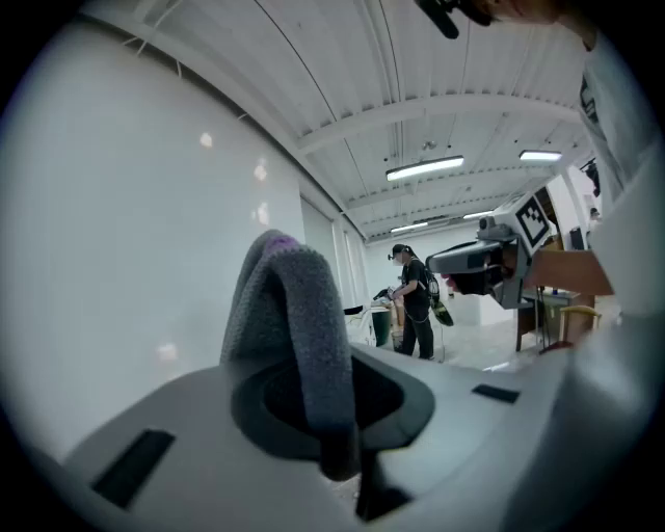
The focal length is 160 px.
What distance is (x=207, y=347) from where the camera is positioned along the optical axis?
1.905 ft

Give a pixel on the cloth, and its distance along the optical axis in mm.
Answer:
(296, 313), 67 mm

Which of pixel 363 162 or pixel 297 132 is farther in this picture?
pixel 363 162

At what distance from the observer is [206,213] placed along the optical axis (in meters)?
0.700

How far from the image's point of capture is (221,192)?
80.3 cm

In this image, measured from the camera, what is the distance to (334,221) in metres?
3.372

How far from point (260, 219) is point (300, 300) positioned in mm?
1222

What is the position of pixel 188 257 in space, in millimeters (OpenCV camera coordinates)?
(-692, -41, 591)

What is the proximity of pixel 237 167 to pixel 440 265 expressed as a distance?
4.365 ft

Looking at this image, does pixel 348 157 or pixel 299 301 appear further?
pixel 348 157

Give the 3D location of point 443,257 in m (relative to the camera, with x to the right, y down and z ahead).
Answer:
(0.159, -0.012, 0.201)

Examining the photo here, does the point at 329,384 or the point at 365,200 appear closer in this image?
the point at 329,384

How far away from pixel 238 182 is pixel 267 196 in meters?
0.302

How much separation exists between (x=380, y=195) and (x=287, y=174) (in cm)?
217.9

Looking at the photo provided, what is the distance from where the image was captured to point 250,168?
1057mm

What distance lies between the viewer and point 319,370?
0.062 meters

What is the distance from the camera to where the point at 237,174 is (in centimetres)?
92.6

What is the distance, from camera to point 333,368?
0.205 feet
